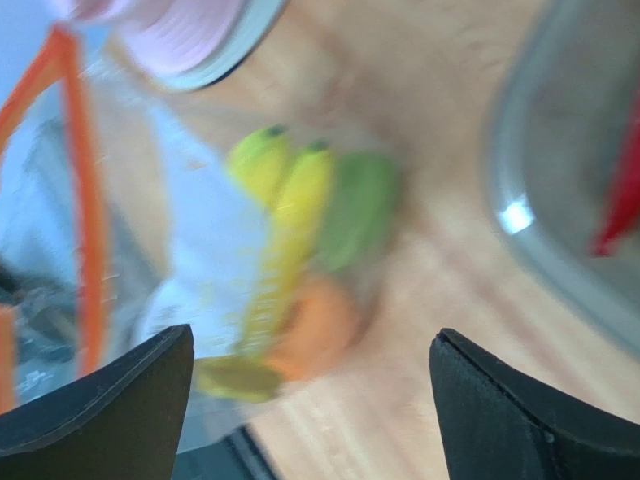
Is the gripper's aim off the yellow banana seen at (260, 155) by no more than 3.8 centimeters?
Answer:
no
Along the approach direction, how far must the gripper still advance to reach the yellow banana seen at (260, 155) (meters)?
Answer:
about 0.161 meters
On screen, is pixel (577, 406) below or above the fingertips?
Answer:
below
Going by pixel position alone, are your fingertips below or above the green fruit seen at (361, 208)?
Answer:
below
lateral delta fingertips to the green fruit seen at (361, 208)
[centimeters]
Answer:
3.6 centimeters right
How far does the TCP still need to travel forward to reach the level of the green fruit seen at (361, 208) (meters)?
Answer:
about 0.186 meters
